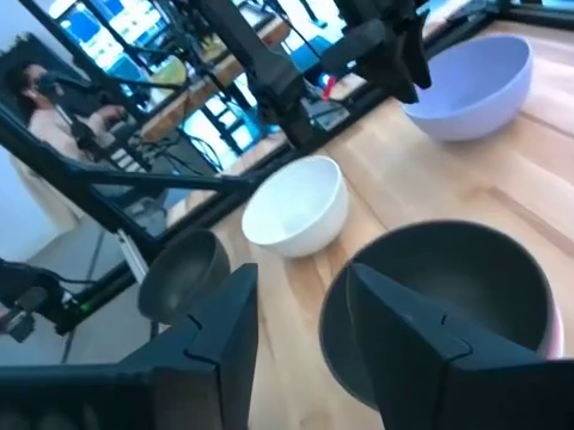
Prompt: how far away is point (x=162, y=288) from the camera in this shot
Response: 58.8 centimeters

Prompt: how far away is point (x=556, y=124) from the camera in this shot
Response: 43.6 centimeters

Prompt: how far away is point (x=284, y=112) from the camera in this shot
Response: 64.2 centimeters

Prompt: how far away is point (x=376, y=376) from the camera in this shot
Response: 8.8 centimeters

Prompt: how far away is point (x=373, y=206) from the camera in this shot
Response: 51.7 centimeters

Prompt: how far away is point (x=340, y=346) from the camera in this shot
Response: 29.2 centimeters

